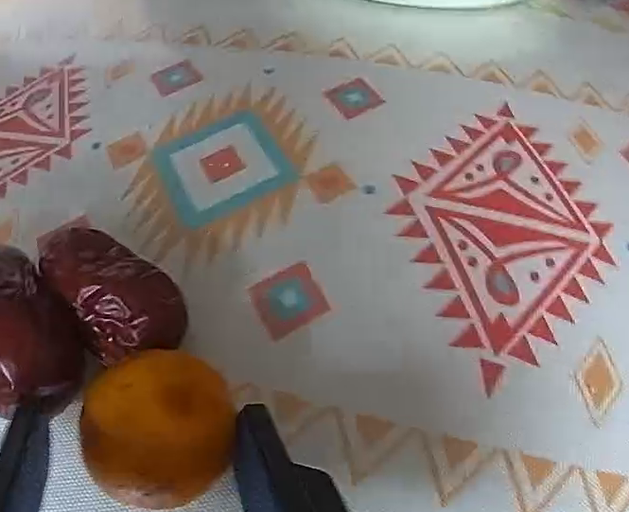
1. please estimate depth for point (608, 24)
~24.9cm
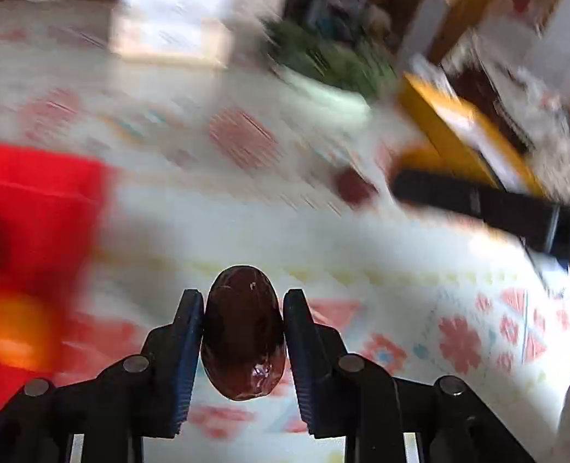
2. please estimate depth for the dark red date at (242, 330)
~10.4cm
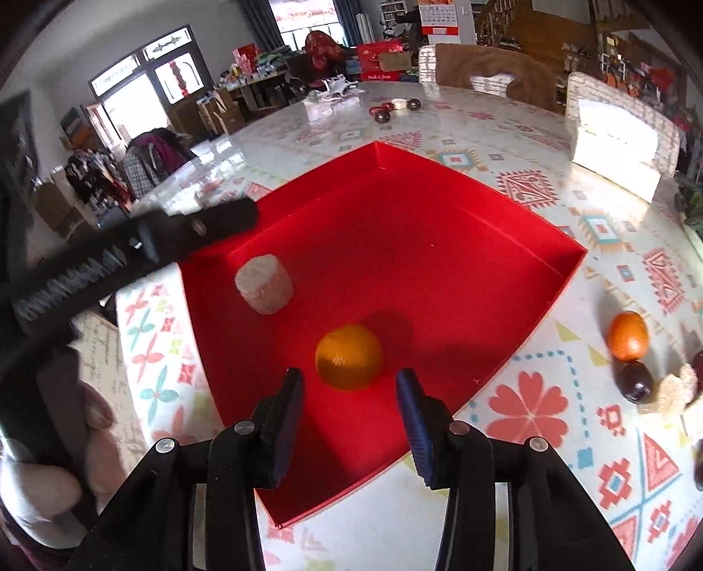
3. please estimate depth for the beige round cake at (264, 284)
~17.2cm
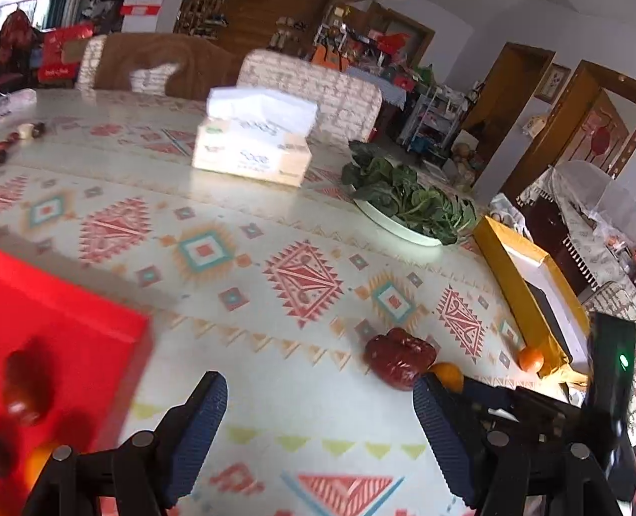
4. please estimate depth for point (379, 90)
~80.1cm
